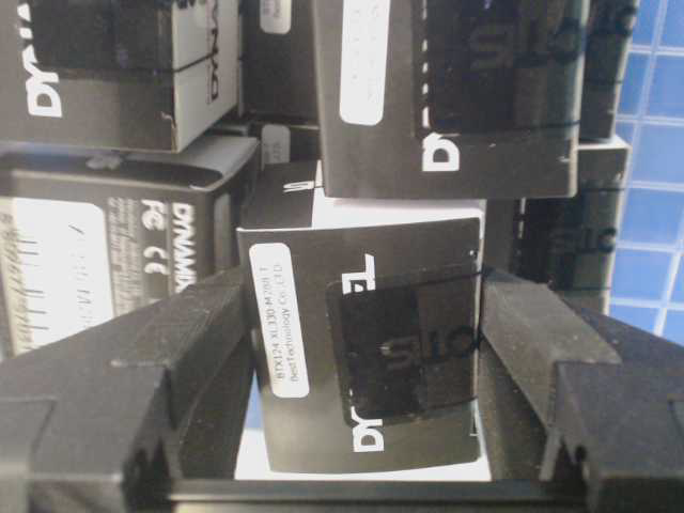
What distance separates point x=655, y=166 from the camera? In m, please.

0.228

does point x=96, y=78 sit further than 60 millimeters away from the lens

Yes.

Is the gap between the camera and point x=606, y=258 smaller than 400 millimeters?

Yes.

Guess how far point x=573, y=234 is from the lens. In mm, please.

185

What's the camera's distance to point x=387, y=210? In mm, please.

126

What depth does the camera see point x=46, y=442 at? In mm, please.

80

